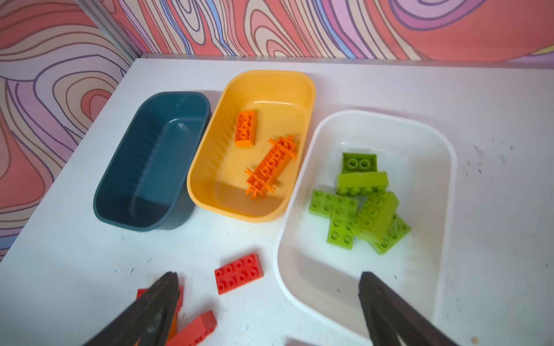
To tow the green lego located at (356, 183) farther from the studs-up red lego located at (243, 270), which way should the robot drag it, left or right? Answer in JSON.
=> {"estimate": "right"}
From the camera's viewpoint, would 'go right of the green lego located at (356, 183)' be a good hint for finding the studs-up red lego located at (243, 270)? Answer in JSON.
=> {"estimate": "no"}
